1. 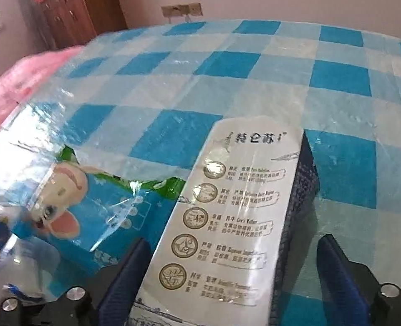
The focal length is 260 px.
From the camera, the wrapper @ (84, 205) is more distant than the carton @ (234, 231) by 28 mm.
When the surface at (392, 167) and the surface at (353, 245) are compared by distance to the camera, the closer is the surface at (353, 245).
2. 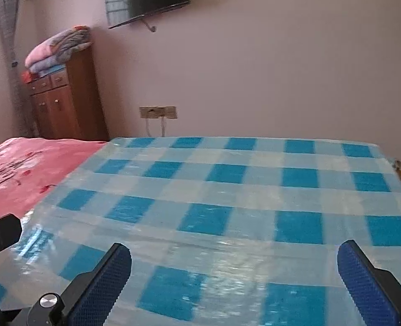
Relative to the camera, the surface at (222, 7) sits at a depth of 1306 mm.
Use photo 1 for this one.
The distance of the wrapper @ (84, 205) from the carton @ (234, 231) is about 82 mm.
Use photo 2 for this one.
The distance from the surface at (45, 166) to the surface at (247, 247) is 875 mm.
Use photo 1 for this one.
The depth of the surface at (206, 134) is 185 mm.
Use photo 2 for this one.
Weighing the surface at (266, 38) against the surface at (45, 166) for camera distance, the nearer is the surface at (45, 166).
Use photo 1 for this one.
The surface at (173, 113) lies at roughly 211 mm from the camera.
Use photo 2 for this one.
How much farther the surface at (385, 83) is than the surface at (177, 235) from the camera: 767 mm.
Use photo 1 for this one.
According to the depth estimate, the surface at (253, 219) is 102 mm from the camera.
